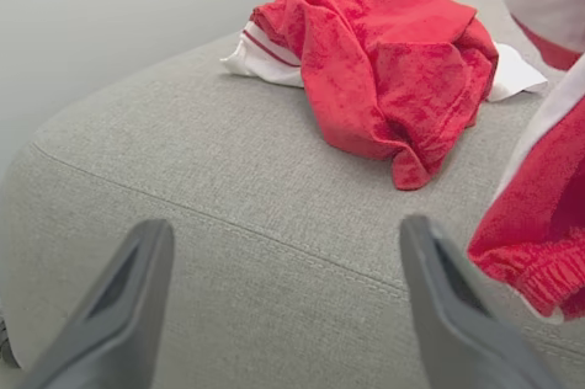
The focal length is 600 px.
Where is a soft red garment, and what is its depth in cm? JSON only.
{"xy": [388, 44], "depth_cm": 39.5}
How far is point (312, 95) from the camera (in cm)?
44.8
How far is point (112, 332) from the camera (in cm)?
7.8
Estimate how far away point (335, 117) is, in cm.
41.7
